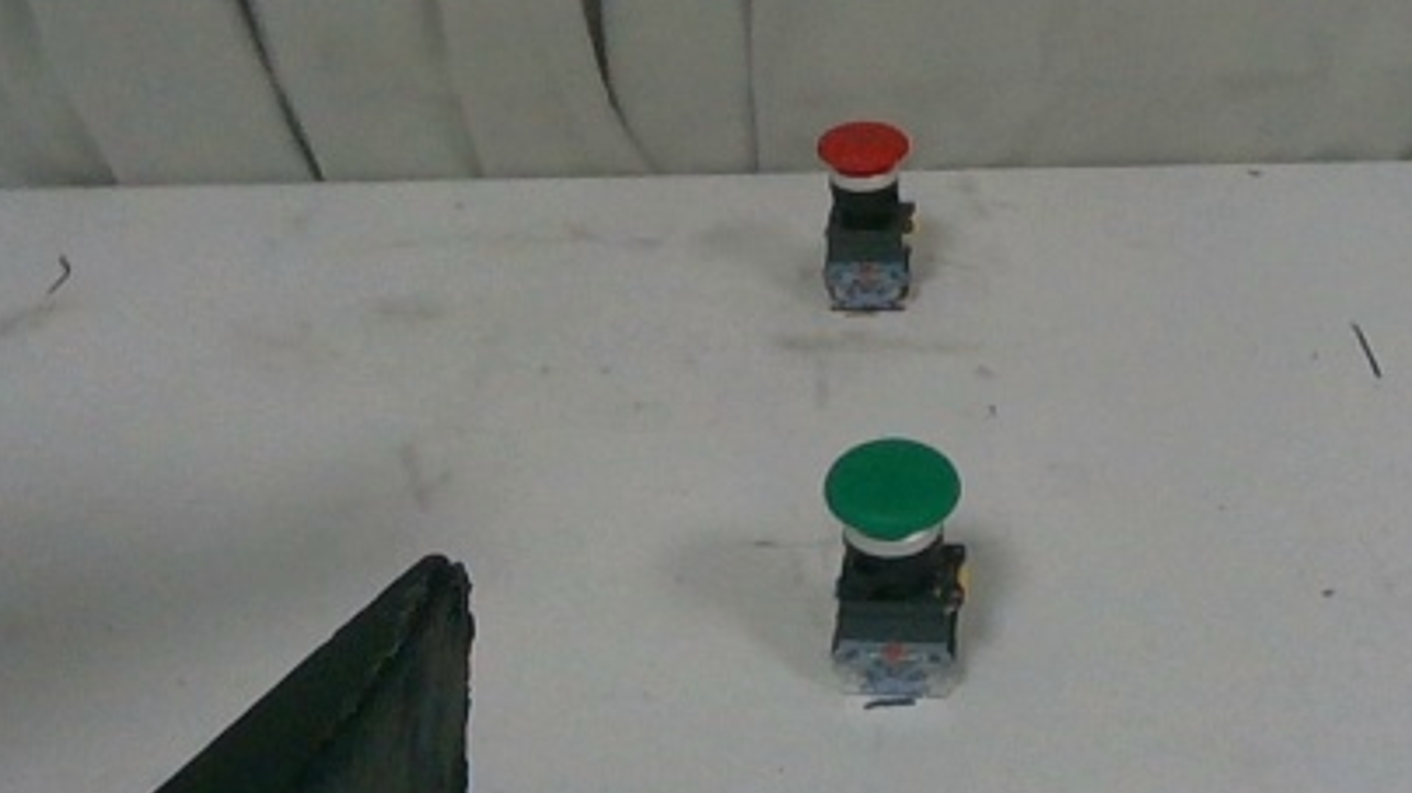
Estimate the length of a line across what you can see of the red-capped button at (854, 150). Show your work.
Real size: about 3.6 cm
Opposite edges: (819, 150), (906, 150)
Apparent size = 906 - 819 = 87 px
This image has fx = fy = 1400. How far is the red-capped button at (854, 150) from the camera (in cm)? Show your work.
Depth = focal length * real size / apparent size = 1400 * 3.6 / 87 = 57.9 cm
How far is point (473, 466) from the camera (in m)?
0.530
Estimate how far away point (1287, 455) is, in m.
0.518
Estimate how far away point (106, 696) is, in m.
0.438
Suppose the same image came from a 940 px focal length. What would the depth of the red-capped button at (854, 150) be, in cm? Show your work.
Depth = focal length * real size / apparent size = 940 * 3.6 / 87 = 38.9 cm
